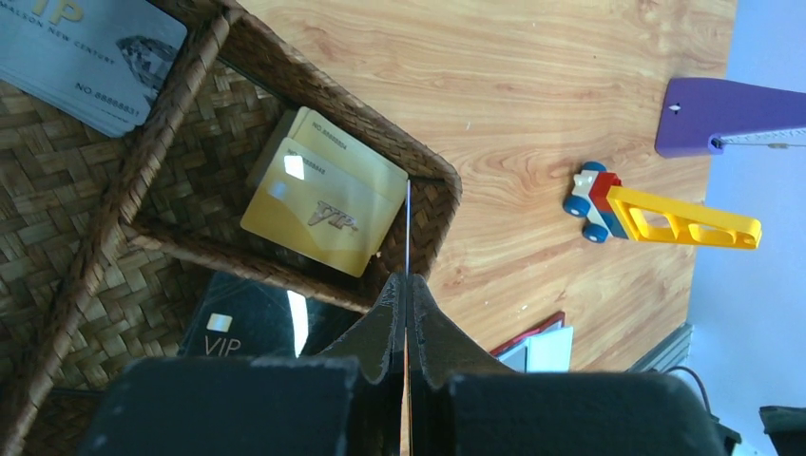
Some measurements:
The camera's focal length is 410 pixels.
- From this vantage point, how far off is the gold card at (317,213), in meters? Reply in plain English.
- The camera sees the gold card at (317,213) at a depth of 0.238 meters.
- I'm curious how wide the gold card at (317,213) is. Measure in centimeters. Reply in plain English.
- The gold card at (317,213) has a width of 5.4 centimeters.
